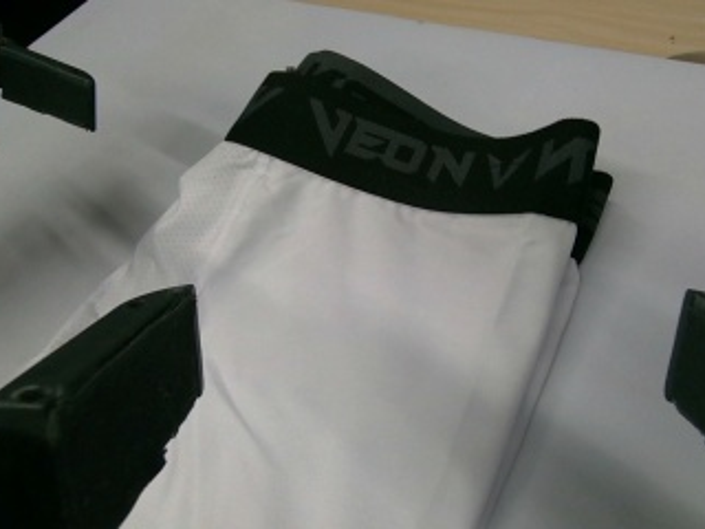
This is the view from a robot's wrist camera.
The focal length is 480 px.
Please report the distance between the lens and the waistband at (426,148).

18.3 centimetres, roughly.

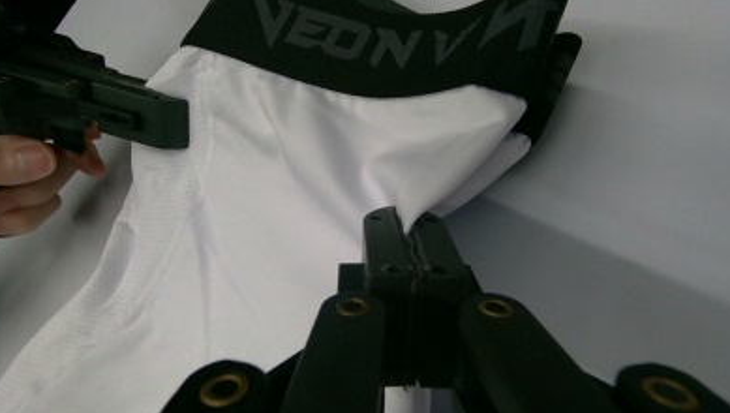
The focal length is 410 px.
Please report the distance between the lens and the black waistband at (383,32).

14.3 centimetres, roughly.

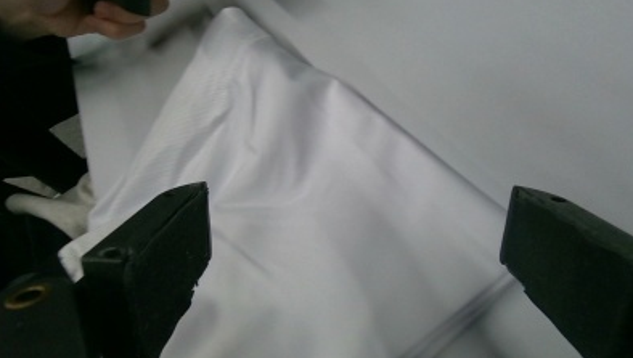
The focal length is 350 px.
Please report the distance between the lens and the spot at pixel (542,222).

7.4 centimetres, roughly.

